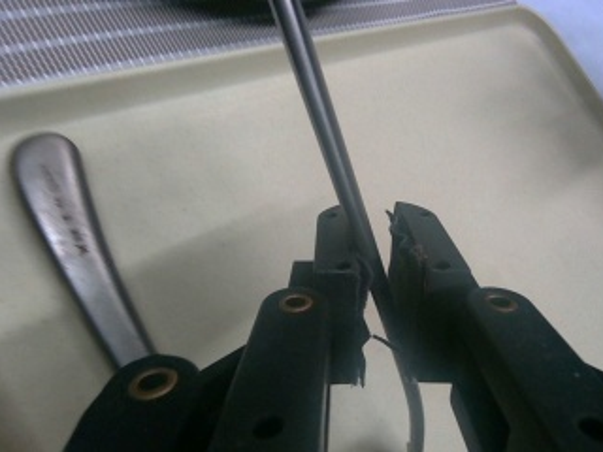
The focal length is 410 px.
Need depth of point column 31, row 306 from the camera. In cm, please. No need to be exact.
11 cm
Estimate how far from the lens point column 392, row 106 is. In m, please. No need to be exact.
0.20 m
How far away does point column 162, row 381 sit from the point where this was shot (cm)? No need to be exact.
6 cm
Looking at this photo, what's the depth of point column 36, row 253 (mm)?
117 mm
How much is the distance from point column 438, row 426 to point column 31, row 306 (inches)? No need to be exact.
5 in
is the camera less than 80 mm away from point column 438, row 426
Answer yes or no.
No
